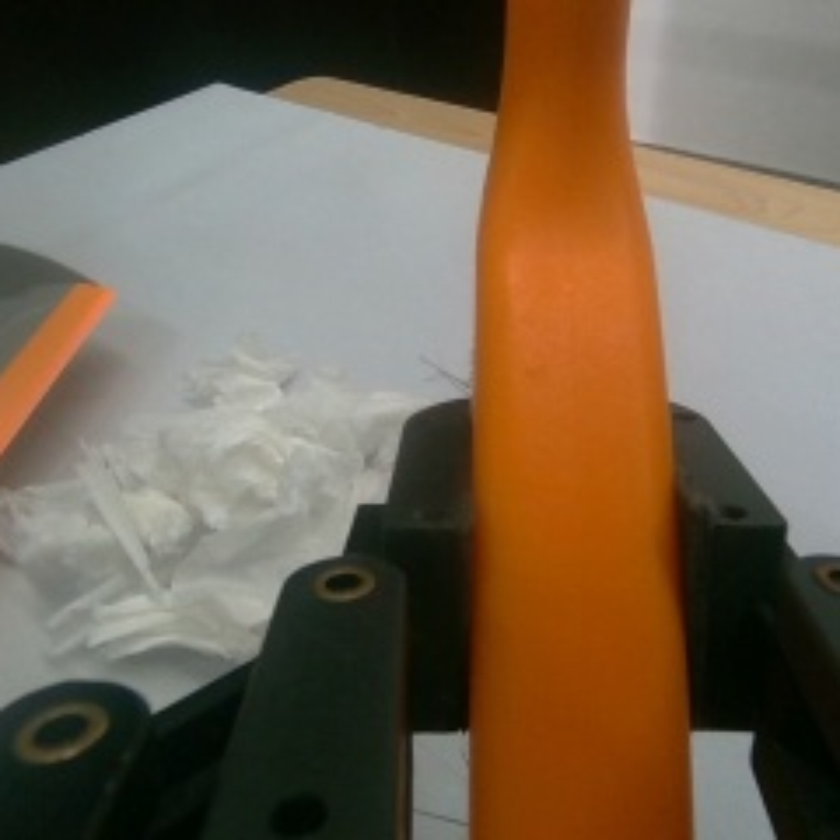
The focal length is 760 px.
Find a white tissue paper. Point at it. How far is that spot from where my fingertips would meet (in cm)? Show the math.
Where the fingertips would meet: at (542, 463), depth ≈ 11.2 cm
White tissue paper: at (159, 544), depth ≈ 23.1 cm
Forward = object depth − fingertip depth = 23.1 − 11.2 = 11.9 cm
Right of the fingertips ≈ -10.7 cm
Down from the fingertips ≈ 3.2 cm
Straight-line distance = √(forward² + right² + down²) = √(11.9² + (-10.7)² + 3.2²) = 16.3 cm
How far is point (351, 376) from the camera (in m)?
0.321
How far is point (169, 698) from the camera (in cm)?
21.5
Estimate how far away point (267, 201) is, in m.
0.452
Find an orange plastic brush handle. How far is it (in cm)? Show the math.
Position in the image: (579, 610)
Edges: (476, 423), (665, 417)
Apparent size = √((665 − 476)² + (423 − 417)²) = 189 px
Physical size ≈ 2.1 cm
Distance = focal length × physical size ÷ apparent size = 760 × 2.1 ÷ 189 = 8.4 cm
